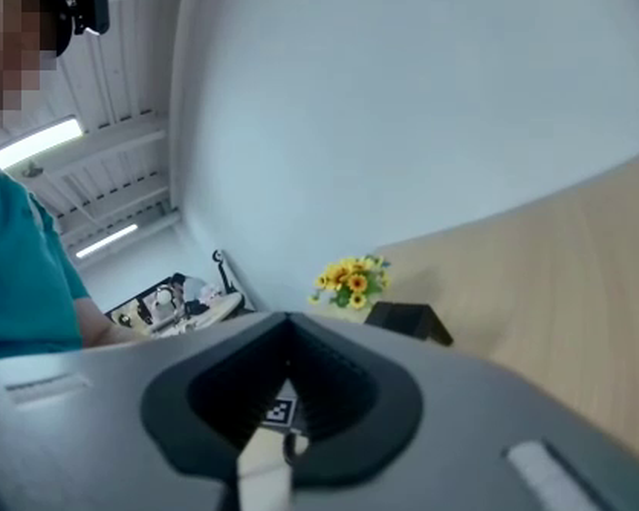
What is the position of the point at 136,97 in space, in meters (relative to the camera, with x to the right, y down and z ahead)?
(-1.730, -1.444, 1.439)

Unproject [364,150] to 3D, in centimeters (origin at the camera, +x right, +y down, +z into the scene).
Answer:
(17.0, -36.8, 77.0)

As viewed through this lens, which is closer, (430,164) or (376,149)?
(430,164)

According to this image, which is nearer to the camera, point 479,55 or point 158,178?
point 479,55

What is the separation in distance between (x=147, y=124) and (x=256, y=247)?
1758 mm

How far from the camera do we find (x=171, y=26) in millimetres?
826

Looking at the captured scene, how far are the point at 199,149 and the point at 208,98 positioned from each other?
0.665 metres

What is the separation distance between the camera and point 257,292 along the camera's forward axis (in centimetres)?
281.7

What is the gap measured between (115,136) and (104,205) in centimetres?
178.7

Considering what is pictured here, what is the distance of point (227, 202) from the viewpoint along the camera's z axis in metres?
1.988

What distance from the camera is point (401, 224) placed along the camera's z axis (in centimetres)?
85.6

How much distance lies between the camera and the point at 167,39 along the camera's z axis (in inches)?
36.84

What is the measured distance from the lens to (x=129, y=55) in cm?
98.6

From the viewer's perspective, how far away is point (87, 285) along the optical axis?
11.191 feet

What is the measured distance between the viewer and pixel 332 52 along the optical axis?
59.2cm

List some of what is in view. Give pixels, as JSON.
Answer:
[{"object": "telephone", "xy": [410, 322]}, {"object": "table", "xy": [589, 279]}]

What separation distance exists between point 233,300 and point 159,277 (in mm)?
3848

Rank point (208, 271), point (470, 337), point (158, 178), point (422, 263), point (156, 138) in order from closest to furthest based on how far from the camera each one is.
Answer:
point (470, 337), point (422, 263), point (156, 138), point (158, 178), point (208, 271)
